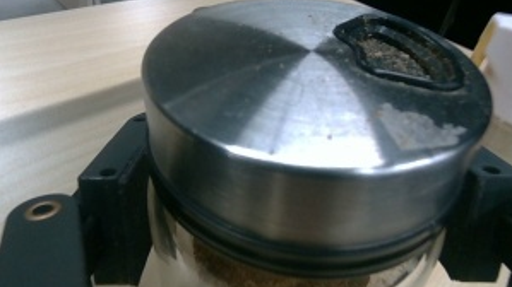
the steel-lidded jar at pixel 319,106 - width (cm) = 5
